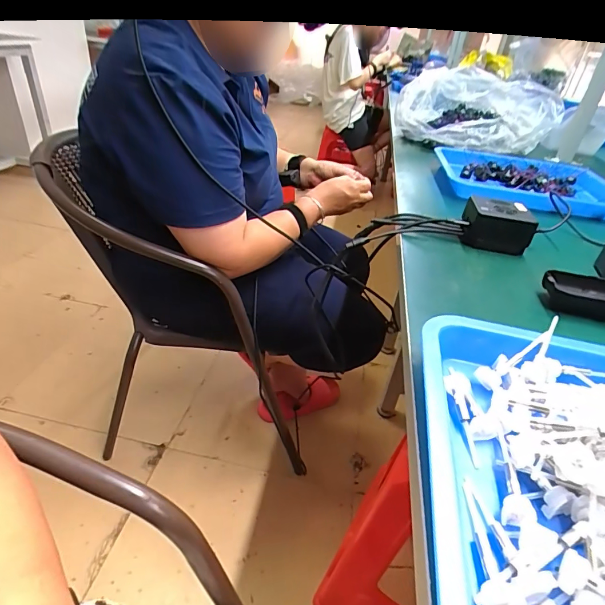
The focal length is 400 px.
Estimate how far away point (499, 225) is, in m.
0.522
